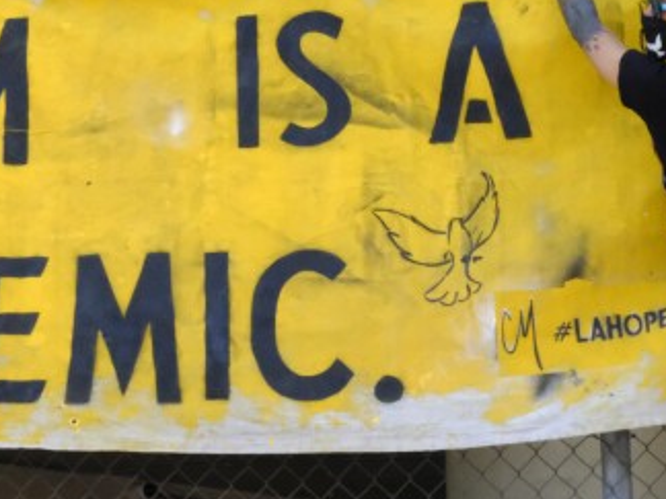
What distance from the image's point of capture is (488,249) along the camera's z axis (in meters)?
4.95

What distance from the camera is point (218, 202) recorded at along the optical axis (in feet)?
16.5

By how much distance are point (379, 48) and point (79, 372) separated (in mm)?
1088

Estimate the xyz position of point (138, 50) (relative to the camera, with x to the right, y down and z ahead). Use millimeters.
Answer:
(-488, -502, 5155)

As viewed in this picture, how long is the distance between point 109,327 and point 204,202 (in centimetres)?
39

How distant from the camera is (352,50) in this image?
16.8ft

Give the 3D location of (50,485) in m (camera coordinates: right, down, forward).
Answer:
(-1.54, 1.29, 11.15)

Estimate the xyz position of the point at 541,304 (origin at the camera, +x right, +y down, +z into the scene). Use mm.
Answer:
(488, 130, 4908)

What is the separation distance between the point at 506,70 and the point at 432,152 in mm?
272

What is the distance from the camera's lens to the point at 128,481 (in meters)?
11.6

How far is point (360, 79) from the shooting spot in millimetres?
5096

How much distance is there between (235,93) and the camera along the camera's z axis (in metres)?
5.11

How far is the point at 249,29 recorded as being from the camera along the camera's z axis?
16.8 ft

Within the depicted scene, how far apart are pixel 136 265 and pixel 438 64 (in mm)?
889

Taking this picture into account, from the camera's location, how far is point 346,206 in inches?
197

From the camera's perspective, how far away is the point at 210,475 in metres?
12.1

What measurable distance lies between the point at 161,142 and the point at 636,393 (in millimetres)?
1293

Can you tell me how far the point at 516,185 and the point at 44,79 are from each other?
47.6 inches
